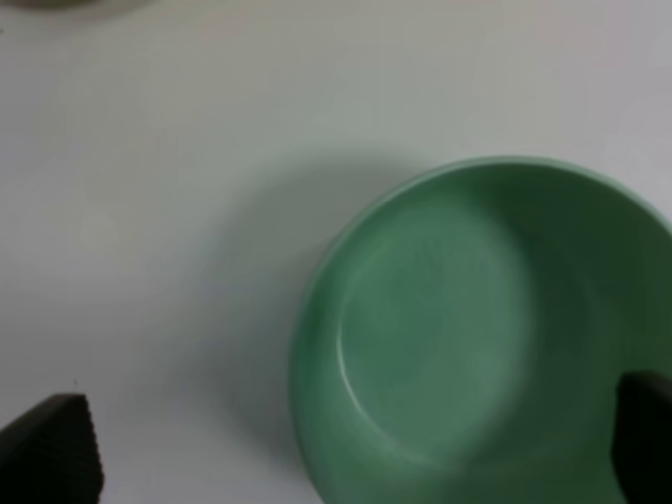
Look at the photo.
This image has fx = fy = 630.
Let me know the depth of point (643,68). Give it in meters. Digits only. 0.228
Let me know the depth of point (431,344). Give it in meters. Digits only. 0.224
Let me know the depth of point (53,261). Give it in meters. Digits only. 0.225
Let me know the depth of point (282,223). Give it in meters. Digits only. 0.227
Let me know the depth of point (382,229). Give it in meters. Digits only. 0.220
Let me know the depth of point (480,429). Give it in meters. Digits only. 0.224
